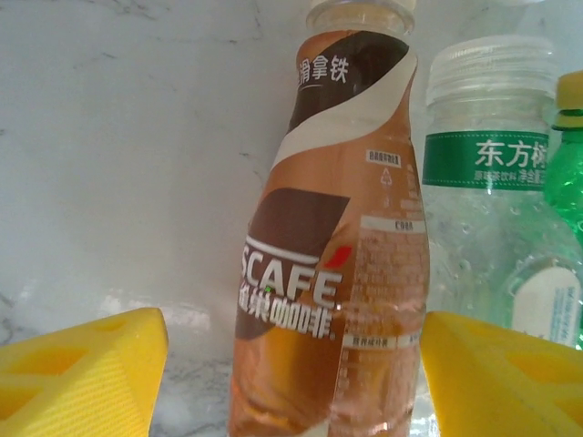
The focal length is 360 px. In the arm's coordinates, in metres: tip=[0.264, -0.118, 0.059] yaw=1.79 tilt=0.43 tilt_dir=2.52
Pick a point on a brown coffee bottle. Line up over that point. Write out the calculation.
Brown coffee bottle: pixel (337, 272)
Going straight down, the gripper lands at: (293, 327)
Offset right in the image ≈ 0.009 m
Offset up in the image ≈ 0.016 m
Image right, in the arm's axes = (cos(yaw), sin(yaw)) = (cos(1.79), sin(1.79)) = (-0.217, 0.976)
Image up, in the arm's axes = (-sin(yaw), cos(yaw)) = (-0.976, -0.217)
Move = offset right · image right + offset up · image up = 0.009 · (-0.217, 0.976) + 0.016 · (-0.976, -0.217) = (-0.018, 0.005) m
Goal = tip + move = (0.264, -0.118) + (-0.018, 0.005) = (0.246, -0.113) m
Distance to move = √((-0.018)² + 0.005²) = 0.019 m
Already lined up (within 0.02 m)? 0.019 < 0.02, so yes
